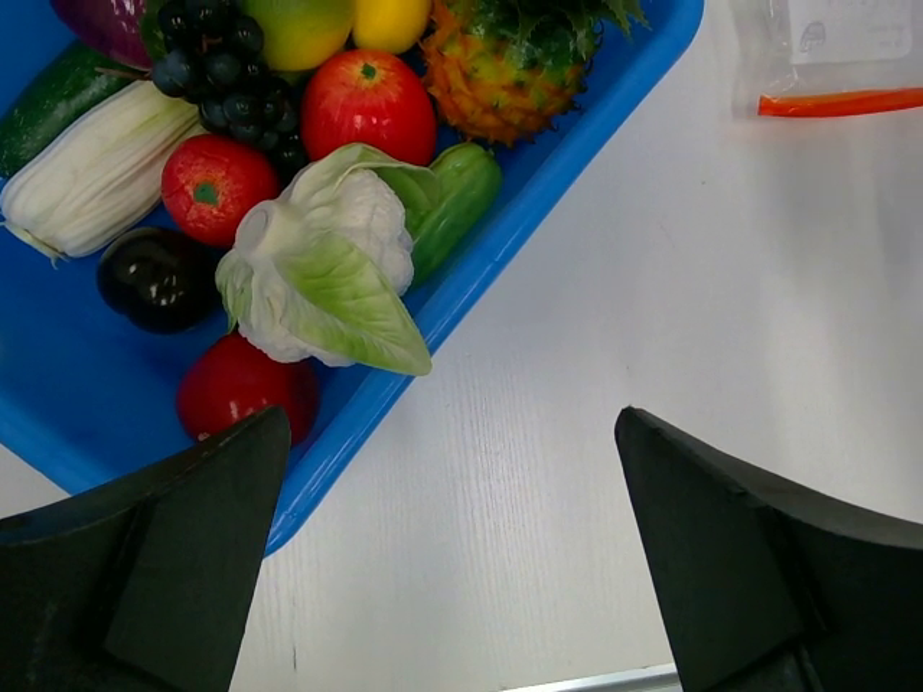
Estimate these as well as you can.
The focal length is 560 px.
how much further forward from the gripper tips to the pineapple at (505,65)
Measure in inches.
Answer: 8.9 in.
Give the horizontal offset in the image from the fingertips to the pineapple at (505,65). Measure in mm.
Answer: Right 23 mm.
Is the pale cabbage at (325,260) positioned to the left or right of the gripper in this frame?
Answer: Left.
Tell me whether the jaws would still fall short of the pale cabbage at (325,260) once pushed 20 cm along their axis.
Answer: No.
